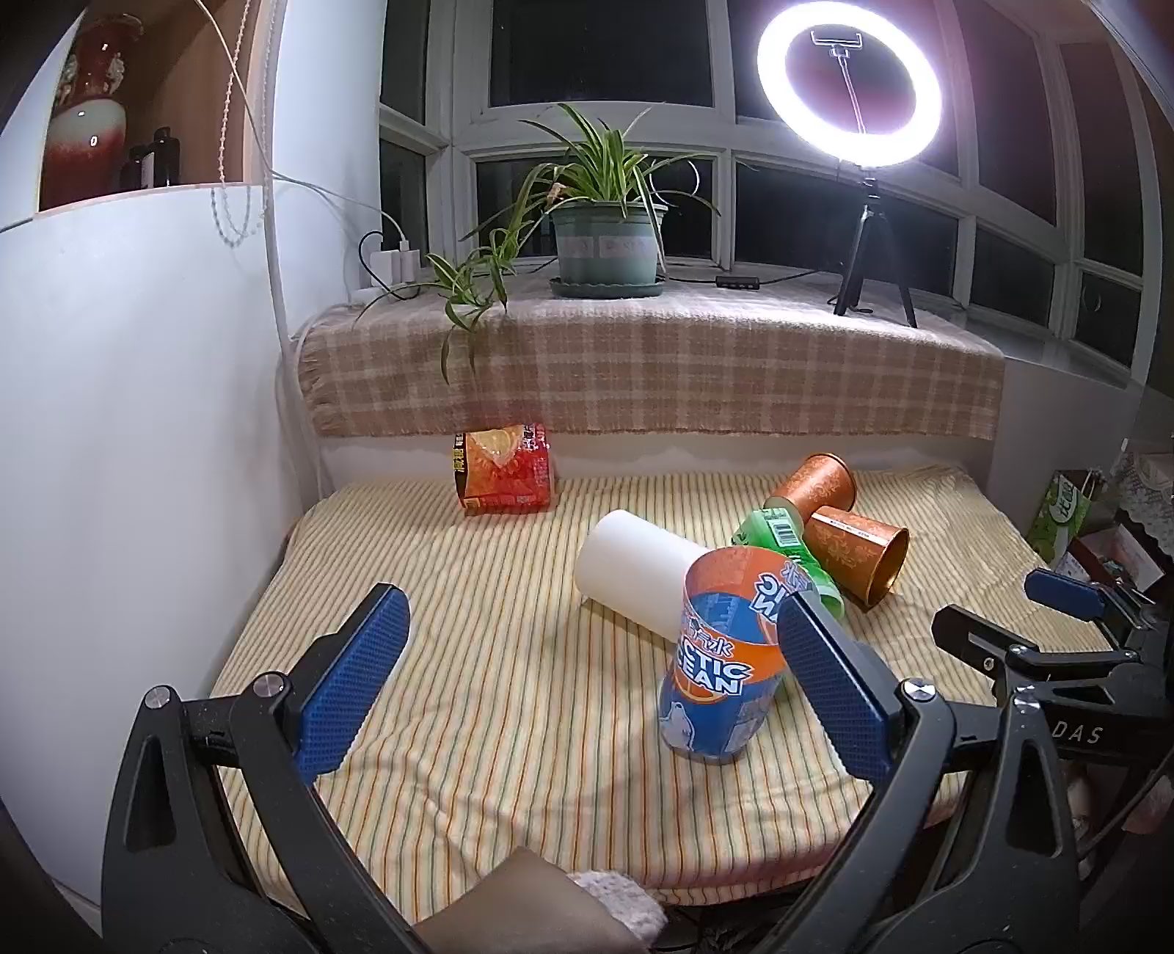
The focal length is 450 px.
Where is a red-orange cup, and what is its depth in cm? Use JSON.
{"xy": [507, 470], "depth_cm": 42.6}
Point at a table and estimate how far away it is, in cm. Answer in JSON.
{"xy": [470, 661], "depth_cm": 29.5}
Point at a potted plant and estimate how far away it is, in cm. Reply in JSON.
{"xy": [606, 235], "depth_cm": 47.3}
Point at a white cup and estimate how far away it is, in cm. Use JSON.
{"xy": [635, 569], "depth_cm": 29.6}
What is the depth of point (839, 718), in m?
0.070
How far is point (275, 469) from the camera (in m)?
0.434
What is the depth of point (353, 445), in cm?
49.3
